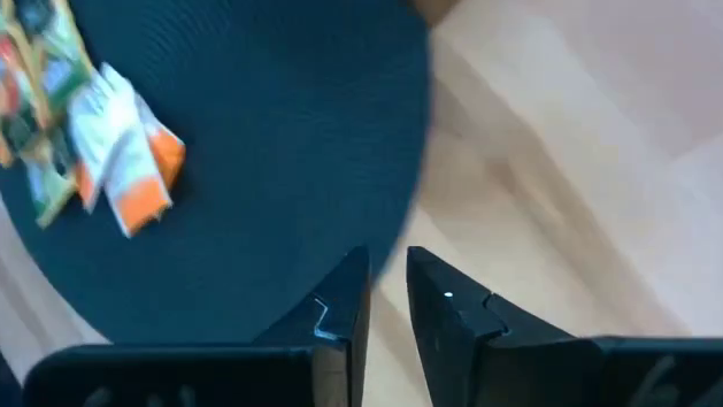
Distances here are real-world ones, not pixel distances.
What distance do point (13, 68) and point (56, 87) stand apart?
0.049 meters

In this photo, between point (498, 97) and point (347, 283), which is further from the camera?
point (498, 97)

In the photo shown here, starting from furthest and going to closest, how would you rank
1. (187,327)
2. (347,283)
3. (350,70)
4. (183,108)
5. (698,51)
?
(187,327), (183,108), (350,70), (698,51), (347,283)

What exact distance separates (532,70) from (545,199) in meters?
0.053

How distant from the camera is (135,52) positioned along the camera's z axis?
0.759ft

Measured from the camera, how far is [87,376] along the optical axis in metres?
0.033

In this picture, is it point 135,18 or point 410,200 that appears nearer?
point 410,200

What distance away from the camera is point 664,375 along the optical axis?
35 millimetres

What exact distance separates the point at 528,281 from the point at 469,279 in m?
0.100

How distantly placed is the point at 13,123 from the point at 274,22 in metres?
0.238

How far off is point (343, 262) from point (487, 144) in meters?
0.101

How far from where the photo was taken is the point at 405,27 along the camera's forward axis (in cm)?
16.7

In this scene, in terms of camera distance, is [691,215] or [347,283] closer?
[347,283]

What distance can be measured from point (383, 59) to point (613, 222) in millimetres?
120

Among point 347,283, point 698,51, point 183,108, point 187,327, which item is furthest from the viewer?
point 187,327

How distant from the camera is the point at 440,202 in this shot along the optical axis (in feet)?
0.577

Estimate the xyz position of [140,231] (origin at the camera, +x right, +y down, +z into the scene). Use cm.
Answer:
(-15.4, 2.0, 25.9)

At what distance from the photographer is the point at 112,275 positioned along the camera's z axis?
0.281 m

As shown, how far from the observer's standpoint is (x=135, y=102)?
23.1 centimetres

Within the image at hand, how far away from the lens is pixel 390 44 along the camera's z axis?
0.171m

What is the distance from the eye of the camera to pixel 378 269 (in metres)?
0.193

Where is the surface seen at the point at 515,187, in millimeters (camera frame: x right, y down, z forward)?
(67, -7, 162)

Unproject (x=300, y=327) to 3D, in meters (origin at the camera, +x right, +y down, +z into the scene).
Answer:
(-0.010, 0.020, 0.062)
